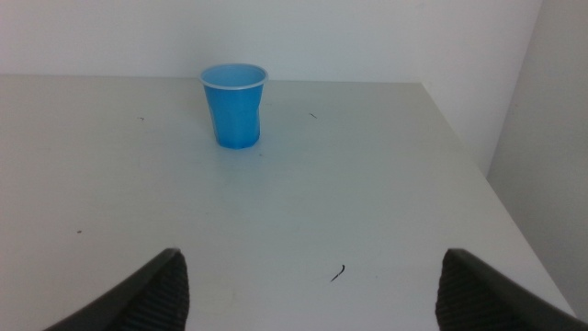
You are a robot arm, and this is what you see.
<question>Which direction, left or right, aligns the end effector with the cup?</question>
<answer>I'd say left.</answer>
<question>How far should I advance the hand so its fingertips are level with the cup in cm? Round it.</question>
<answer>Approx. 32 centimetres.</answer>
